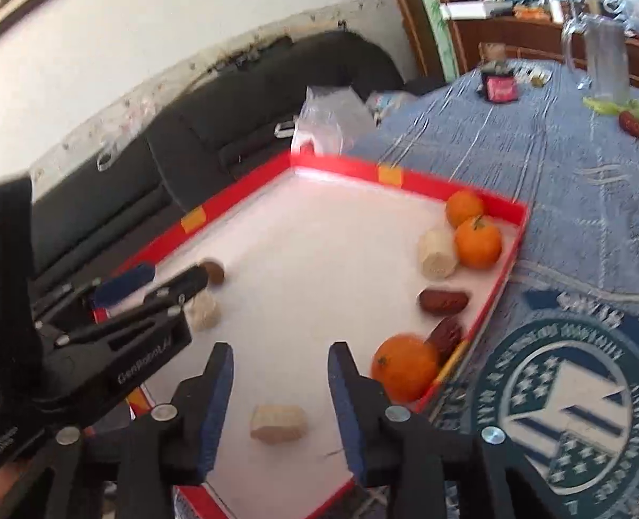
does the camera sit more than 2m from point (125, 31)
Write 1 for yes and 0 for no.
0
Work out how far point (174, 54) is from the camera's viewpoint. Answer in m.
Roughly 0.994m.
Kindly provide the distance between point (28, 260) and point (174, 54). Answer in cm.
Best guess: 129.1cm.
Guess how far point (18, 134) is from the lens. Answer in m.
Estimated at 0.780m.
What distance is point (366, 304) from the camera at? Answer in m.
It's roughly 0.202m from the lens.
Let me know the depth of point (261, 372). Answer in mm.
Its depth is about 181mm.
